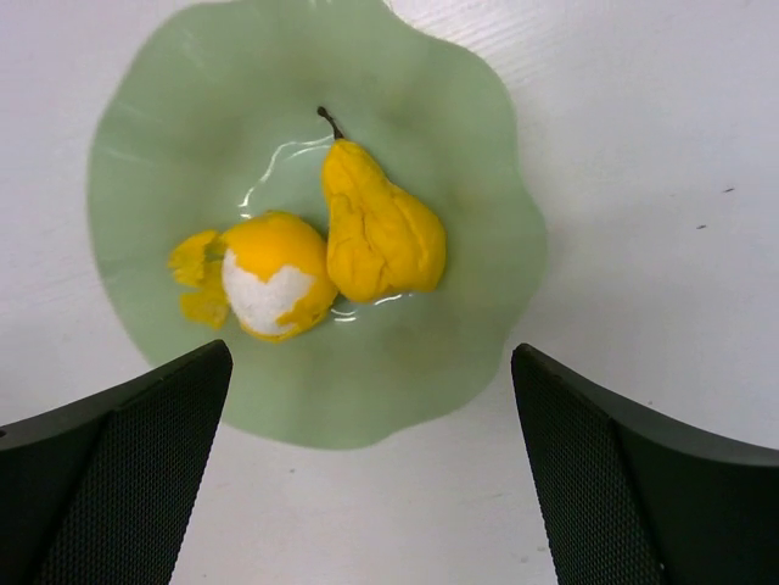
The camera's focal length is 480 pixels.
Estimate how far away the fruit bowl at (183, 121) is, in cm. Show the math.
Physical size ≈ 22.5 cm
Edges: (89, 224), (544, 224)
Size in the image = 544 - 89 = 455 px
Distance = focal length * physical size / size in the image = 480 * 22.5 / 455 = 23.7 cm
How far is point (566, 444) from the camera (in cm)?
10.3
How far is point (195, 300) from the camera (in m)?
0.271
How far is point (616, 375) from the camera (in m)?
0.287
